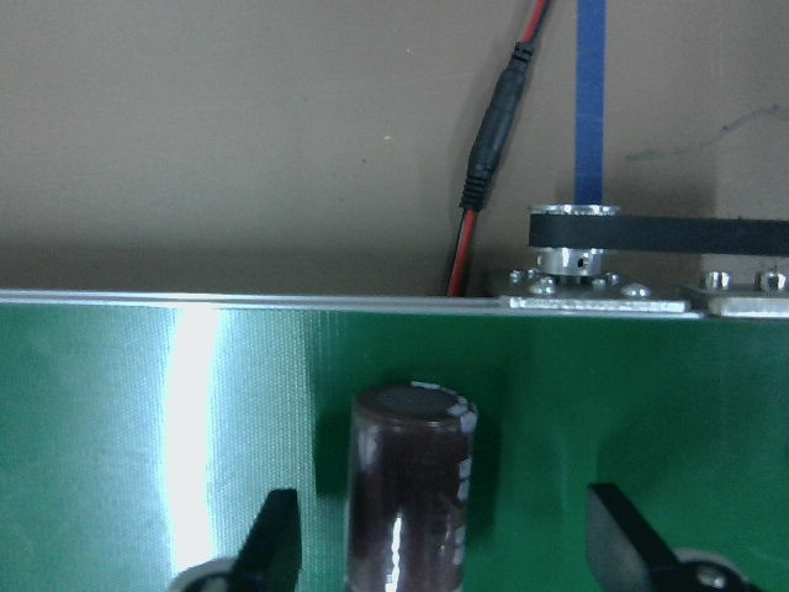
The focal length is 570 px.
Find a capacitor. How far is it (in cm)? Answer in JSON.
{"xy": [412, 431], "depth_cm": 13.0}
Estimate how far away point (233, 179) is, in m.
0.216
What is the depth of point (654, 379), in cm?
15.2
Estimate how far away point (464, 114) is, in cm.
20.8
